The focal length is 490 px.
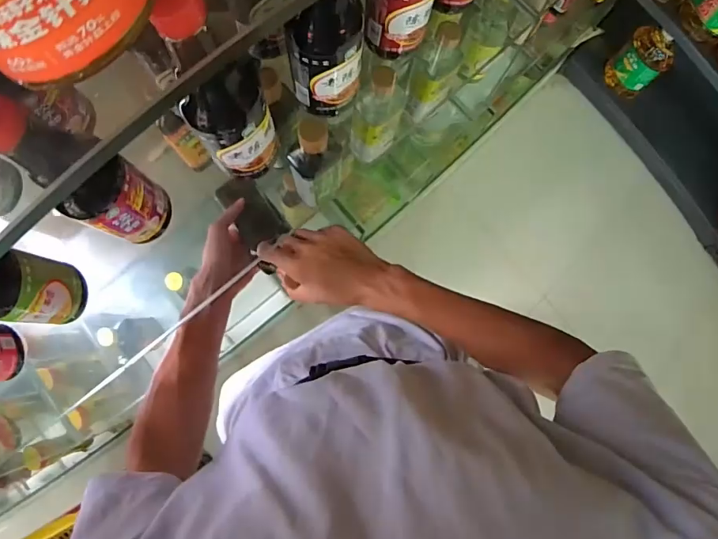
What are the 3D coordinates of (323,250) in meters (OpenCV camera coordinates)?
(-0.036, -0.019, 0.498)

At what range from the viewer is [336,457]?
316mm

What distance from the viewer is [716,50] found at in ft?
3.194

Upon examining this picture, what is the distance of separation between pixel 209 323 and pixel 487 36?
0.554 metres

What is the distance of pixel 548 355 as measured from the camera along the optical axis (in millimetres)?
458

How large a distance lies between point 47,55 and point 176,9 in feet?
0.401

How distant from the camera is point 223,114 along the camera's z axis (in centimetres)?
31.2

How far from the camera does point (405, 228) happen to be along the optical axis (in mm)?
1551

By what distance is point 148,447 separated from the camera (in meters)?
0.411

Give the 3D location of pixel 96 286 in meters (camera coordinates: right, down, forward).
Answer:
(-0.568, 0.055, 0.958)

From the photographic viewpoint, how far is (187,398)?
1.533 feet

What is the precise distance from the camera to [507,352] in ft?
1.531

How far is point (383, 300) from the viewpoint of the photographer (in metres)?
0.500

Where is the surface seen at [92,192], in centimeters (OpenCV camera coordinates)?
(-18.0, -4.7, 29.0)
